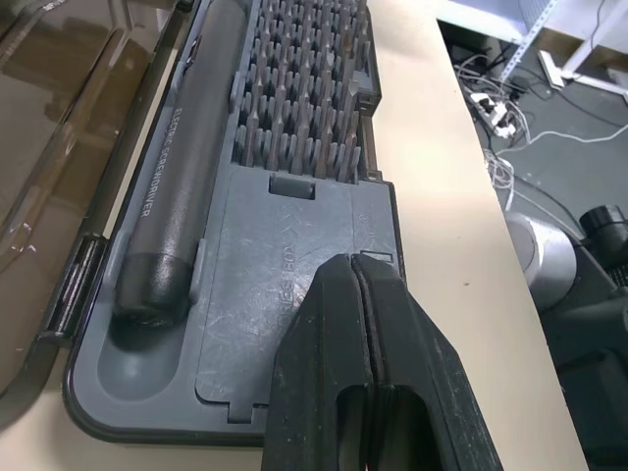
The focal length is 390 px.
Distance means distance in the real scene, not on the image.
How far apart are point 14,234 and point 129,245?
33 mm

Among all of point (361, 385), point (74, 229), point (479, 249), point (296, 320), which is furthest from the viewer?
point (479, 249)

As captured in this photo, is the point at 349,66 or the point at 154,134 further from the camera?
the point at 349,66

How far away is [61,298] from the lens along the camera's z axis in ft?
0.32

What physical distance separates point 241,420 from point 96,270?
0.06 meters

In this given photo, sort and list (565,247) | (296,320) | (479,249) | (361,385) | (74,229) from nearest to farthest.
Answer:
1. (361,385)
2. (296,320)
3. (74,229)
4. (479,249)
5. (565,247)

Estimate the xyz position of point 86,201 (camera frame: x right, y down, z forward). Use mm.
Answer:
(-68, -11, 116)

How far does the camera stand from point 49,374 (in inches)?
3.51

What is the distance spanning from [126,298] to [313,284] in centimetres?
4.3

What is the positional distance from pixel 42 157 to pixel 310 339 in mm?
100

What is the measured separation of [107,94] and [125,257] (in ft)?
0.24

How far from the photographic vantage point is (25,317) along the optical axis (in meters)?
0.09

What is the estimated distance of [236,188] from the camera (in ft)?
0.39

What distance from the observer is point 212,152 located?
0.388 feet

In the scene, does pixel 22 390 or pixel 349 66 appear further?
pixel 349 66

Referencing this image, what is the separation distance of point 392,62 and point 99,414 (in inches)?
7.78

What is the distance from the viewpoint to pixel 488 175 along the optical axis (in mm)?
174

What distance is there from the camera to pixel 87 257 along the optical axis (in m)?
0.10

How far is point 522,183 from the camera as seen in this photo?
120.3 cm

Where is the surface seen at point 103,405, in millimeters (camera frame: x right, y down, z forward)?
(-44, 35, 80)

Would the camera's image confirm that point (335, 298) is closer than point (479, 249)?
Yes

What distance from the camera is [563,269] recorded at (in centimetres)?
28.5

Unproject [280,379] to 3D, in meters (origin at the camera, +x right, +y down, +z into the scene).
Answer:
(-0.005, 0.022, 0.061)
